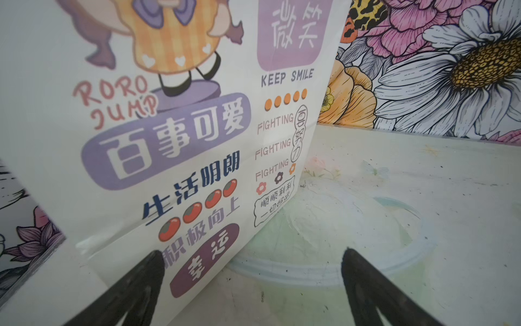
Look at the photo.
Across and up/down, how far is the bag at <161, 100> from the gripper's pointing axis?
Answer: Left by 4.0 cm, up by 7.2 cm
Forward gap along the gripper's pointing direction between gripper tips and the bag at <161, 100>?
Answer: 2.3 cm
